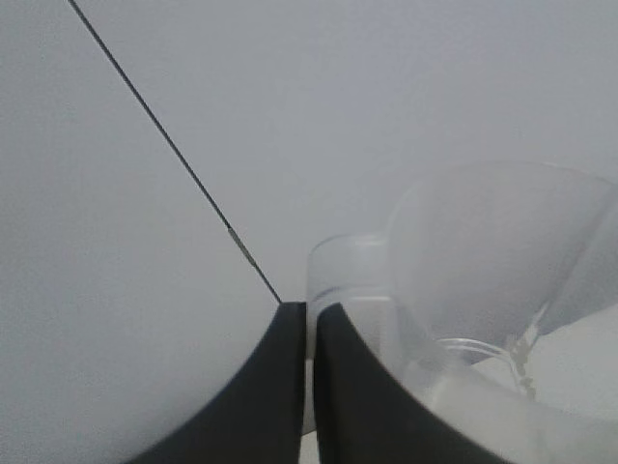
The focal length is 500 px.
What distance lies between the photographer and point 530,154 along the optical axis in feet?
1.554

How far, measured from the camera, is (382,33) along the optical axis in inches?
16.73

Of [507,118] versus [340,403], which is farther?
[507,118]

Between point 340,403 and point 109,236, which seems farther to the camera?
point 109,236

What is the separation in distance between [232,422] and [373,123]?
0.403 metres

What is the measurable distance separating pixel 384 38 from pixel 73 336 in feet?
1.376

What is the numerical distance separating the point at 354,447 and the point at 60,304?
0.511m

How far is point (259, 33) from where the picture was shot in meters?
0.422

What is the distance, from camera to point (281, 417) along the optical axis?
0.073 metres

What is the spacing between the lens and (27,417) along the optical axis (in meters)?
0.542

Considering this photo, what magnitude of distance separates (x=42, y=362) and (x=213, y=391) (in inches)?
6.99

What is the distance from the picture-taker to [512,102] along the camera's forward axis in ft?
1.490

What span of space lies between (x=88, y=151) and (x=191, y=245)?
0.126m

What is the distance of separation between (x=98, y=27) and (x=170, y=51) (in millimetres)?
60

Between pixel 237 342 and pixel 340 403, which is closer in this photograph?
pixel 340 403

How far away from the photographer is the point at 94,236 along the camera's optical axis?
0.480 m

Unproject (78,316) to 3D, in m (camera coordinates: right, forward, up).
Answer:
(-0.238, 0.506, -0.098)

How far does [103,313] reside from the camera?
50.8cm

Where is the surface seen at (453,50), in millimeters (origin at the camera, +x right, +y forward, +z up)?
(119, 433, 145)

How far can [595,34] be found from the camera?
43.5 centimetres

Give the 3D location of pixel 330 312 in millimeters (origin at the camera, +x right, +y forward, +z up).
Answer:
(3, 112, -21)
